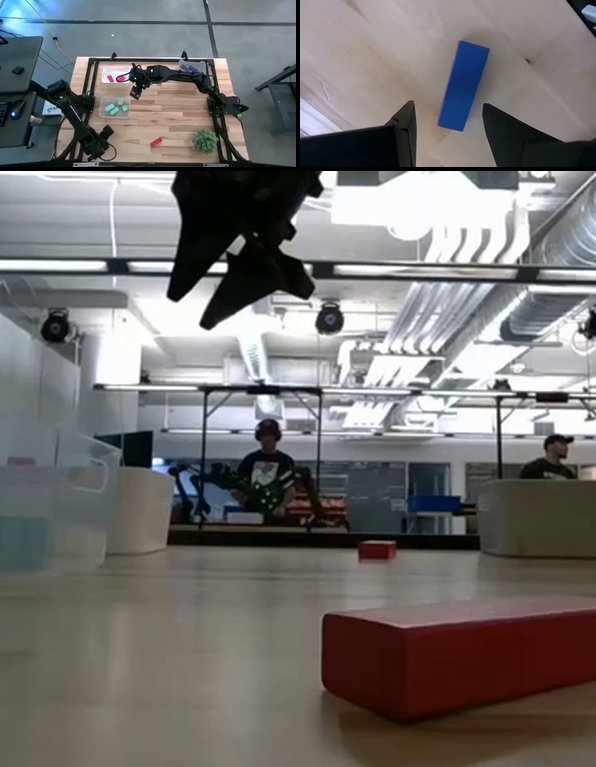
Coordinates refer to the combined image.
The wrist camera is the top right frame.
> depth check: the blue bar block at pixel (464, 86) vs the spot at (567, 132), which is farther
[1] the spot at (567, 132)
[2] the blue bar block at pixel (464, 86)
[1]
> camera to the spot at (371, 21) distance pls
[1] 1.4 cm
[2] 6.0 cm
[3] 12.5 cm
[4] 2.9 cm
[3]
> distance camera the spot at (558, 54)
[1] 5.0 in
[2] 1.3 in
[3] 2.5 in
[1]
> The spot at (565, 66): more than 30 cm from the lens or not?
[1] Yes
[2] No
[2]
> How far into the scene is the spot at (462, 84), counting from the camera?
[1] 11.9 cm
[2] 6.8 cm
[1]
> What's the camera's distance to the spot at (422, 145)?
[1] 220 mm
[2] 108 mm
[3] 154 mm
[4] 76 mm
[3]
